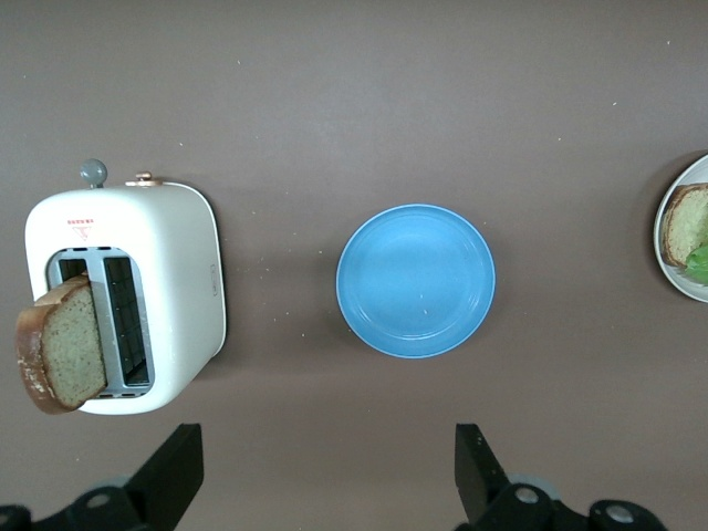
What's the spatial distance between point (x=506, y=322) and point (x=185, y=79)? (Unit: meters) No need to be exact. 0.51
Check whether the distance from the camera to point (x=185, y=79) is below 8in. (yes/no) no
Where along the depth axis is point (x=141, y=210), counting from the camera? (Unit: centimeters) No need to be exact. 39
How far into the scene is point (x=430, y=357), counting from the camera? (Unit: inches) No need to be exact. 23
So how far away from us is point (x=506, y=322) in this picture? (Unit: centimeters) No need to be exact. 57
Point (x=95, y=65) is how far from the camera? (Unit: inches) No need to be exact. 20
